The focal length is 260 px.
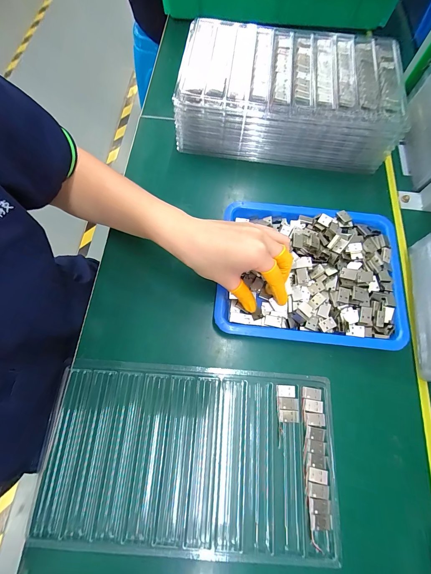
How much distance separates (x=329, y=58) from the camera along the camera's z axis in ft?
1.18

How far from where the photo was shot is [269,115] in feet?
1.09

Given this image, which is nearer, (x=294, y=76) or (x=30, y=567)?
(x=30, y=567)

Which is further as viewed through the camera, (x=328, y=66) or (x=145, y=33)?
(x=145, y=33)

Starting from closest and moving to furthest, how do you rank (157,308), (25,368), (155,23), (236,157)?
(25,368) < (157,308) < (236,157) < (155,23)

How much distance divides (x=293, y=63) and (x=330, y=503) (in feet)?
1.72

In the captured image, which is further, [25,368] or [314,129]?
[314,129]

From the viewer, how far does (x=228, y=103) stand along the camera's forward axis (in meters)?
0.33

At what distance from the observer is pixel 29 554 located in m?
0.24

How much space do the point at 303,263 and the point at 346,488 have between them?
247 mm

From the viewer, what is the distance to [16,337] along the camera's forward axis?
215mm

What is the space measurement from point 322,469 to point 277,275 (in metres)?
0.20

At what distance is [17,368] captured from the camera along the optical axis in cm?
22.0

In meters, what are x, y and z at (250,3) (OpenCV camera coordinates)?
(0.068, -0.542, 0.500)

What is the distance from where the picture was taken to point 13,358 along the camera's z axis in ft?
0.70

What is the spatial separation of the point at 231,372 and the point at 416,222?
36.5 centimetres

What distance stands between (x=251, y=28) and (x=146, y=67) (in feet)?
3.08

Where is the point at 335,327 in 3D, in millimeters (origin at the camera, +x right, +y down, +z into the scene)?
(135, 46, 294)

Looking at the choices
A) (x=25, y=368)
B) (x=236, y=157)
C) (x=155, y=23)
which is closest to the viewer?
(x=25, y=368)

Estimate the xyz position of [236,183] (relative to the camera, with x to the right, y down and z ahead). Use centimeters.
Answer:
(3.4, -16.9, 42.6)

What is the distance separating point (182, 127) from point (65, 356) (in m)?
0.34

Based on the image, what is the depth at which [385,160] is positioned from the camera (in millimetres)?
362

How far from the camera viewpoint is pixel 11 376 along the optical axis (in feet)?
0.70
